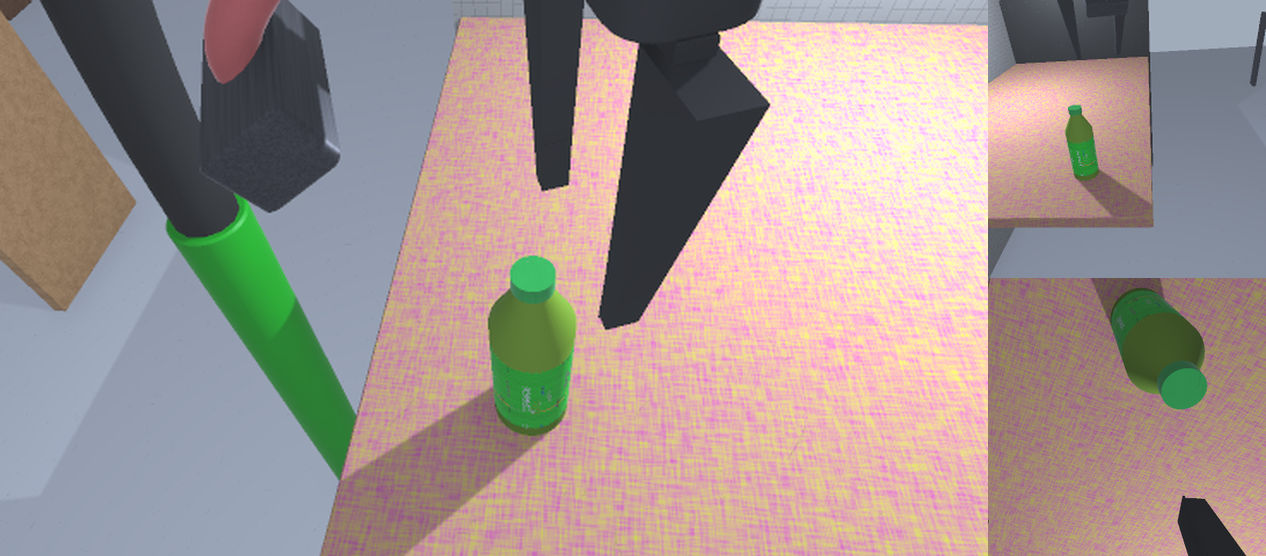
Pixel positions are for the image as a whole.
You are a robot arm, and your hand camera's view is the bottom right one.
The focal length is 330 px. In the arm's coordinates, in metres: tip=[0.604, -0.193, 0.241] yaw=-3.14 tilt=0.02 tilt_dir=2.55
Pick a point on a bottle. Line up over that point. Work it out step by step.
Bottle: pixel (1159, 348)
Spot straight below the gripper: (1078, 318)
Gap right in the image ≈ 0.057 m
Gap up in the image ≈ 0.017 m (as if seen from straight overhead; perspective puts the point's pixel below the landing spot)
Image right, in the arm's axes = (cos(yaw), sin(yaw)) = (cos(-3.14), sin(-3.14)) = (-1.000, -0.002)
Image up, in the arm's axes = (-sin(yaw), cos(yaw)) = (0.002, -1.000)
Move = gap right · image right + gap up · image up = 0.057 · (-1.000, -0.002) + 0.017 · (0.002, -1.000) = (-0.057, -0.017) m
Target = tip + move = (0.604, -0.193) + (-0.057, -0.017) = (0.547, -0.210) m
Length of the move = √((-0.057)² + (-0.017)²) = 0.059 m
Lined up before the move (within 0.02 m)? 0.059 ≥ 0.02, so no
